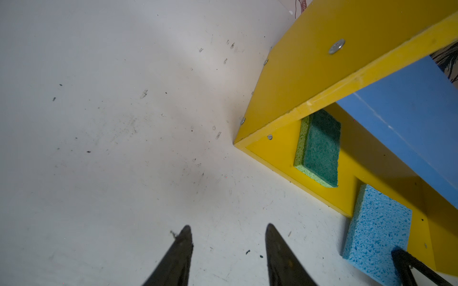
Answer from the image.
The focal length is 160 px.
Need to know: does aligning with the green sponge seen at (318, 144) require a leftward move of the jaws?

no

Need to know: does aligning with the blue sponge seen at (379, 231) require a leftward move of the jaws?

no

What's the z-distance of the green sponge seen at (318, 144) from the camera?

9.7in

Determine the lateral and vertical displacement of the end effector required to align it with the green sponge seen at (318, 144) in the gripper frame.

5.6in right; 1.2in down

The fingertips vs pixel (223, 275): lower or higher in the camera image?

higher

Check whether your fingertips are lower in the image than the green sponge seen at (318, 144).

yes

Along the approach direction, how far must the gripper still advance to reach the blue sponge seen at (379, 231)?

3.8in

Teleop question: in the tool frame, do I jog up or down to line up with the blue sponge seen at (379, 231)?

down

